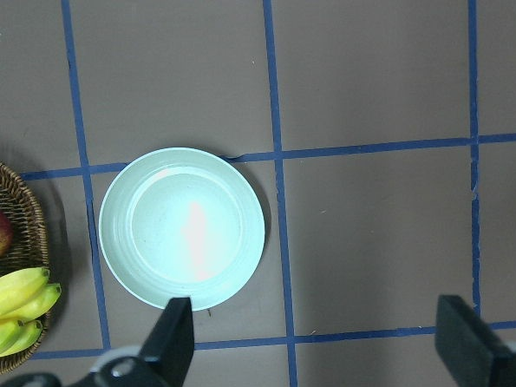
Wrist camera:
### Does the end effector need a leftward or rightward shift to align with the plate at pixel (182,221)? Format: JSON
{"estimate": "left"}

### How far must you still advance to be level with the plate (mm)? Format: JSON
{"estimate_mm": 334}

